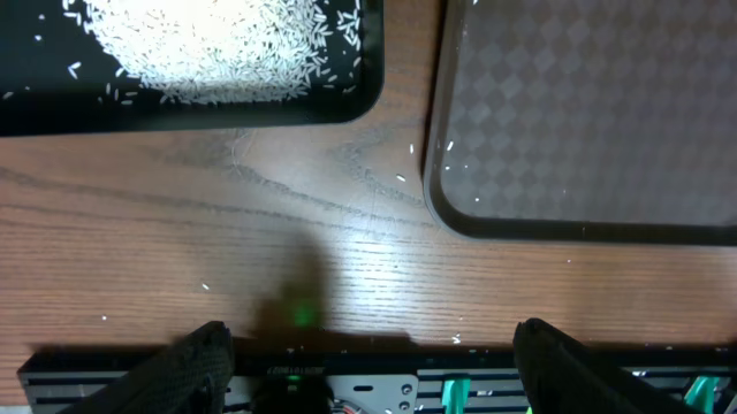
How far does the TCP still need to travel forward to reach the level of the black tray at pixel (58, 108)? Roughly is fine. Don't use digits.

fifteen centimetres

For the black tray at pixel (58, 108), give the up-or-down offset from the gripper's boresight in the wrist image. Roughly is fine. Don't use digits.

three centimetres up

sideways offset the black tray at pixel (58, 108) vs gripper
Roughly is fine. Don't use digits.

nineteen centimetres to the left

